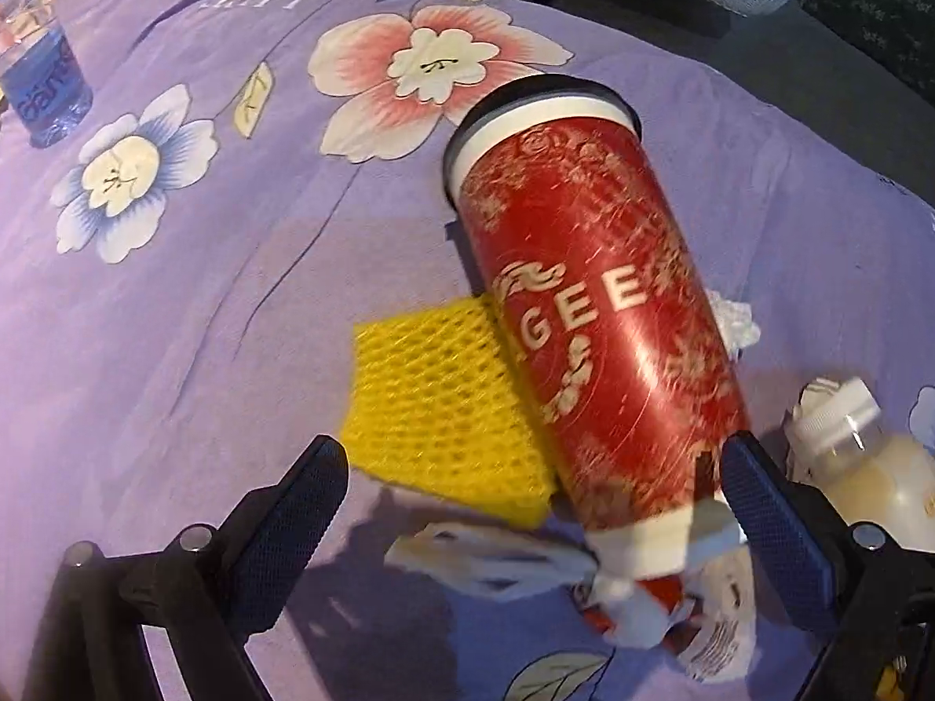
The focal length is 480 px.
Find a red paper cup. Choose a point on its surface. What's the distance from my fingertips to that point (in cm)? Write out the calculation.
Where the fingertips would meet: at (535, 429), depth ≈ 13.1 cm
Red paper cup: at (575, 239), depth ≈ 14.3 cm
Forward = object depth - fingertip depth = 14.3 - 13.1 = 1.2 cm
Right of the fingertips ≈ 1.2 cm
Down from the fingertips ≈ -5.4 cm
Distance = √(forward² + right² + down²) = √(1.2² + 1.2² + (-5.4)²) = 5.7 cm
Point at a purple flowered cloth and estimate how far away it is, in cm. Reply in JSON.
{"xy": [130, 334], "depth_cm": 17.9}
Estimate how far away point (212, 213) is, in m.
0.21
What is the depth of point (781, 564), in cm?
7.9
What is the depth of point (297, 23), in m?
0.26
